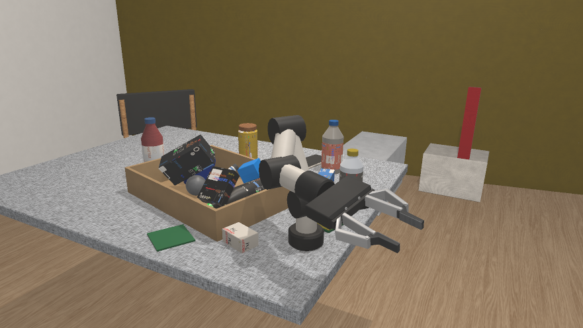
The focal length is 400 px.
camera range to the box at 187,160: 1079mm
camera range to the tile at 170,237: 900mm
camera range to the bottle at 332,147: 1269mm
camera range to the surface at 18,252: 2239mm
camera range to the surface at 180,132: 1755mm
camera range to the jar at 248,140: 1354mm
camera-to-surface at 153,317 distance: 1772mm
lens-to-surface at 156,249 distance: 853mm
